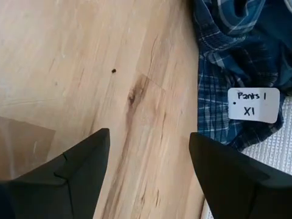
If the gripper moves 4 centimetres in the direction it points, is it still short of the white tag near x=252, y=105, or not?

Yep.

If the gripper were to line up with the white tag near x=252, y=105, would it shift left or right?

right

